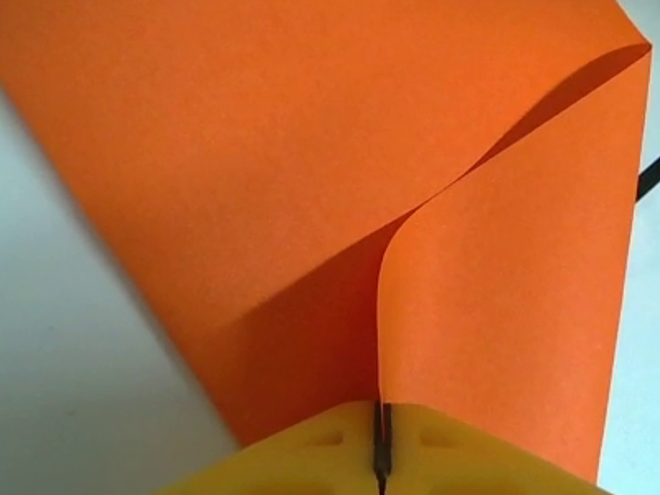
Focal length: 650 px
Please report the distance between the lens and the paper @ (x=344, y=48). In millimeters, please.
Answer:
Approx. 98 millimeters
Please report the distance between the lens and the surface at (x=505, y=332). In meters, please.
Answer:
Approx. 0.103 meters
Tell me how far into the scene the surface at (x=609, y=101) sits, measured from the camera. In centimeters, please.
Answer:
Approx. 11.6 centimeters
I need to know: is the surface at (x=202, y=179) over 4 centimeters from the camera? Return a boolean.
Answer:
True
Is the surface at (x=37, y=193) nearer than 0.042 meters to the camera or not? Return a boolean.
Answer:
False
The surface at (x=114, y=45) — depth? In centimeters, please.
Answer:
Approx. 8.7 centimeters
